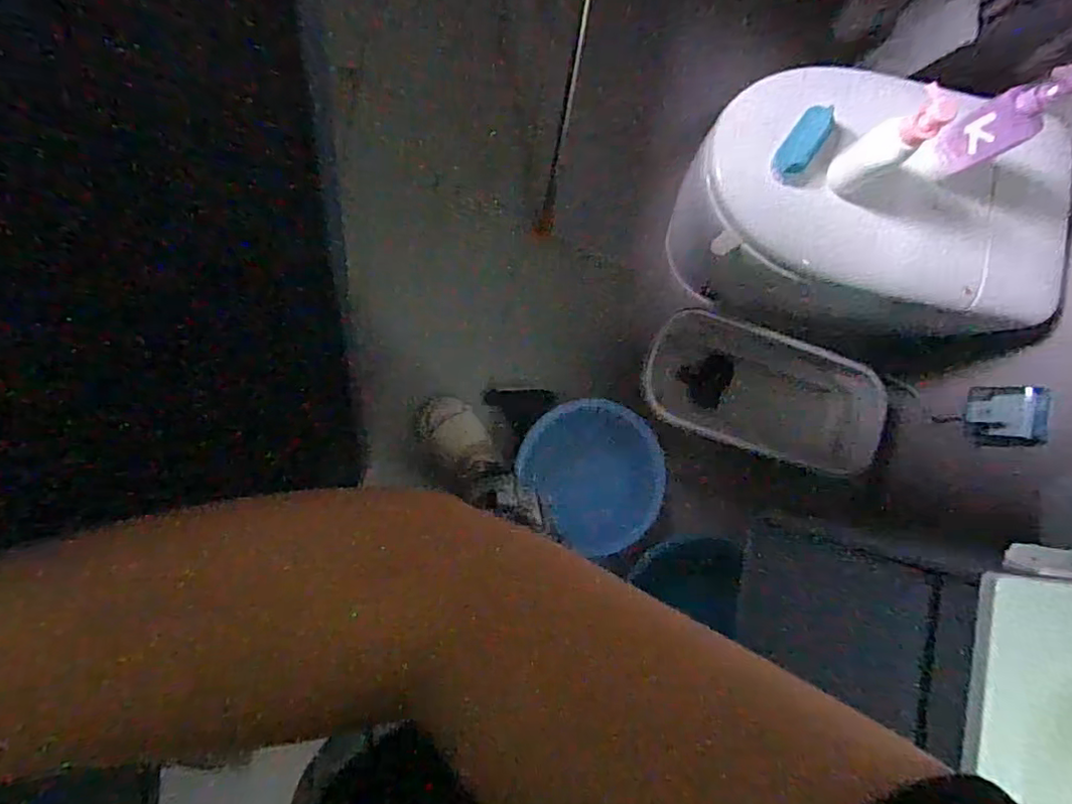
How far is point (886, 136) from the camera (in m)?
0.90
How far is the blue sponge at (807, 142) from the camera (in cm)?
100.2
